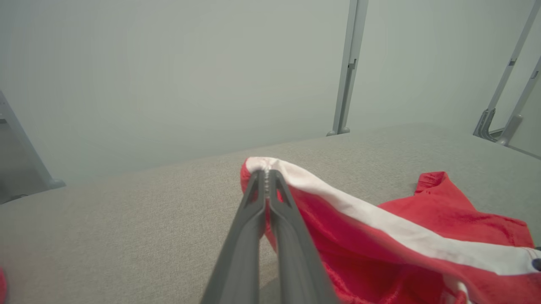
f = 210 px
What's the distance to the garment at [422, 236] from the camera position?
Looks like 0.142 meters.
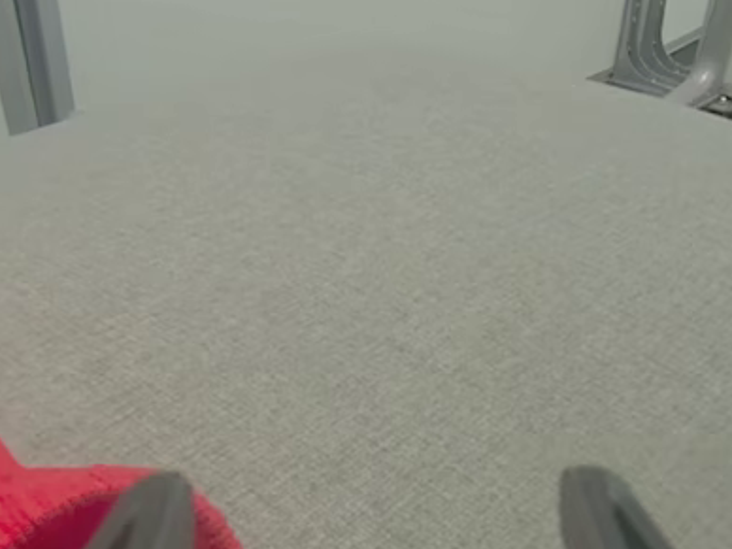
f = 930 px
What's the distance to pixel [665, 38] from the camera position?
Looks like 1.484 meters.
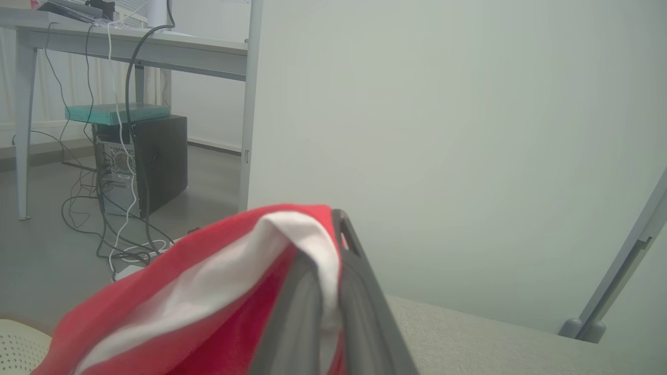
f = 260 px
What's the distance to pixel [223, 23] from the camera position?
Looks like 2.314 meters.
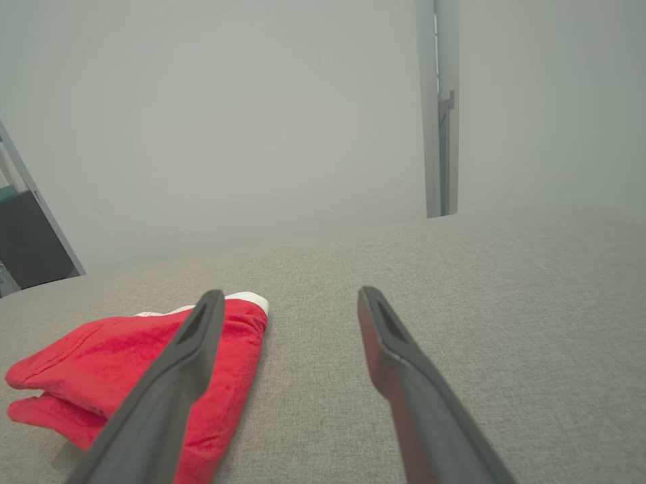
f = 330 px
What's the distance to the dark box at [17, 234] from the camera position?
Looks like 1.353 meters.
